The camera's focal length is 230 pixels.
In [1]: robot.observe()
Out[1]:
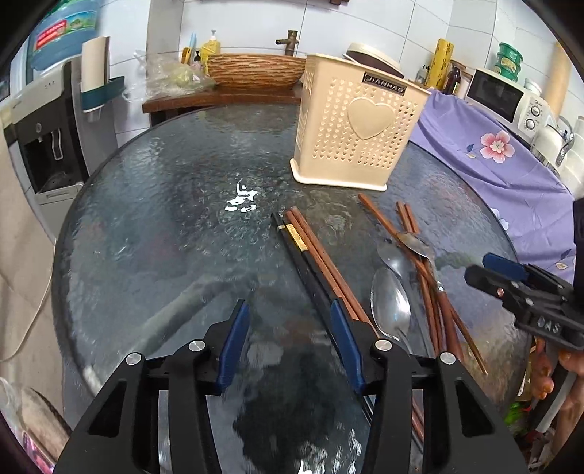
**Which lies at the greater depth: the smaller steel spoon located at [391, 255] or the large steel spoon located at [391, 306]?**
the smaller steel spoon

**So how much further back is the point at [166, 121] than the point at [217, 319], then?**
about 23.6 cm

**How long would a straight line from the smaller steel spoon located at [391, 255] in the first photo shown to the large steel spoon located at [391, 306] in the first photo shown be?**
about 6.9 cm

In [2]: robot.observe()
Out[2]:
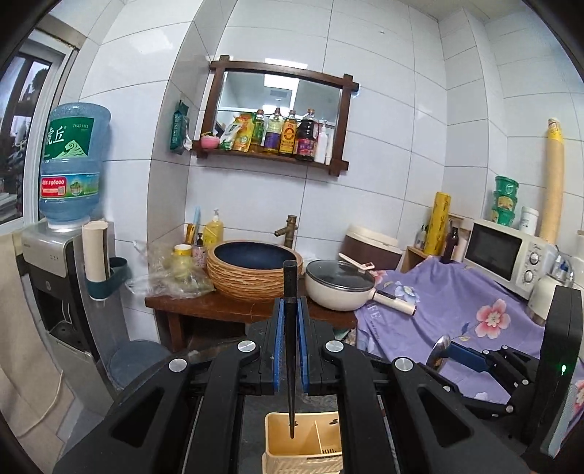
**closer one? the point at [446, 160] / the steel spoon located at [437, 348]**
the steel spoon located at [437, 348]

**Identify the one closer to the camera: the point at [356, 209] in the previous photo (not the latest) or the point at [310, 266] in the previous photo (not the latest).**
the point at [310, 266] in the previous photo (not the latest)

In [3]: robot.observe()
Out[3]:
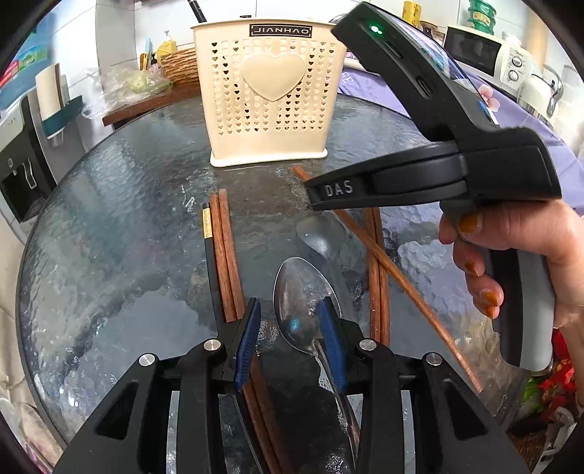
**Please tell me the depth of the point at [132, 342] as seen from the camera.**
about 10.7 cm

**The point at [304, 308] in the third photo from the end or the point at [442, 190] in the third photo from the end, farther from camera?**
the point at [442, 190] in the third photo from the end

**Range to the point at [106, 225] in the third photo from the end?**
about 17.9 cm

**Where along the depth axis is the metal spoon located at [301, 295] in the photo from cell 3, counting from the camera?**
about 13.8 cm

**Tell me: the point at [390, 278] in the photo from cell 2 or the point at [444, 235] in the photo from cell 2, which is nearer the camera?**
the point at [390, 278] in the photo from cell 2

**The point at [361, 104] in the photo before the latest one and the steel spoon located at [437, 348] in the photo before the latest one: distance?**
about 122.3 cm

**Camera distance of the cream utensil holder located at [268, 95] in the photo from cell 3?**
about 17.1 cm

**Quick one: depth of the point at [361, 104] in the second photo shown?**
about 99.4 cm

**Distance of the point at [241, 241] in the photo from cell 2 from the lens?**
about 103.2 cm

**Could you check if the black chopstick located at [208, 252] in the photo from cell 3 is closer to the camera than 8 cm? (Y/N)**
N

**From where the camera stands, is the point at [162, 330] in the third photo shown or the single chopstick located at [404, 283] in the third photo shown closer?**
the point at [162, 330] in the third photo shown

